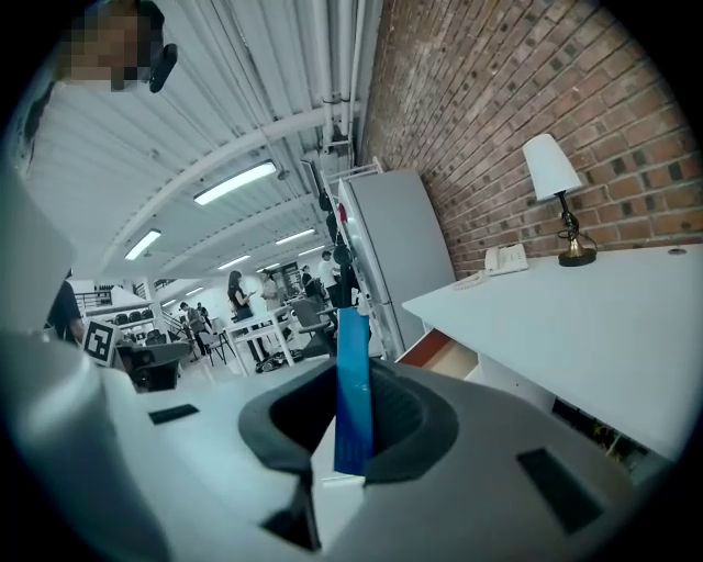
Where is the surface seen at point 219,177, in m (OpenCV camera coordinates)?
(-1.898, -1.456, 1.784)

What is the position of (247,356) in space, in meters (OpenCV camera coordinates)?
(-2.045, 1.556, 2.789)

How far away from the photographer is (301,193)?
3.216 meters

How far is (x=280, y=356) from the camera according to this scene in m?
2.044

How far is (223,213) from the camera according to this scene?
2655 mm

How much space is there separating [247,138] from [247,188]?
1148mm

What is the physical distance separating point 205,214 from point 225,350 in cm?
315.5

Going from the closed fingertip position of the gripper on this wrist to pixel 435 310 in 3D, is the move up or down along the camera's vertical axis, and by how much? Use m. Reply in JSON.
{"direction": "down", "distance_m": 0.042}

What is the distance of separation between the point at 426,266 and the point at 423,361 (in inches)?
23.81

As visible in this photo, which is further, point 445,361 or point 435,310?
point 445,361

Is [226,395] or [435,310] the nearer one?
[435,310]

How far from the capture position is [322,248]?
404.8 cm

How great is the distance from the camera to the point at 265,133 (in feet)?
4.395

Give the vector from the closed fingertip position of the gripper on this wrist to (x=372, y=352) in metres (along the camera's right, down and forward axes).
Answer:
(0.250, 0.771, 1.606)

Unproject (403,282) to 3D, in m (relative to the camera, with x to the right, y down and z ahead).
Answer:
(0.322, 0.028, 0.979)

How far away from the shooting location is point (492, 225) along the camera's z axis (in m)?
0.652

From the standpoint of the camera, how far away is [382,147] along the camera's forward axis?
54.59 inches

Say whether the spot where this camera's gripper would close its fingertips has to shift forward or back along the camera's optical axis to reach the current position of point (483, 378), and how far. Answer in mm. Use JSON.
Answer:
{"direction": "forward", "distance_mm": 194}

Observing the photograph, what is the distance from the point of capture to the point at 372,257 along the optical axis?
3.162 feet

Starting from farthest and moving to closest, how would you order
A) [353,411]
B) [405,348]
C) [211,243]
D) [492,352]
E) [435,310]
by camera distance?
[211,243] > [405,348] > [435,310] > [492,352] > [353,411]

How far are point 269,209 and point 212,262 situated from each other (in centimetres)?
224.1

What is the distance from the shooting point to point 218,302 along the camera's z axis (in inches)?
153.36

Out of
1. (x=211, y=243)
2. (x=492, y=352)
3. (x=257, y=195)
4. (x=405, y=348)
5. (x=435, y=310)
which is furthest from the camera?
(x=211, y=243)

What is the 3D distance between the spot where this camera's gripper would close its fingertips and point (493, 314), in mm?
372

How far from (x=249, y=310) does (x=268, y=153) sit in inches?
93.20

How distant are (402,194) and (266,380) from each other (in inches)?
93.09
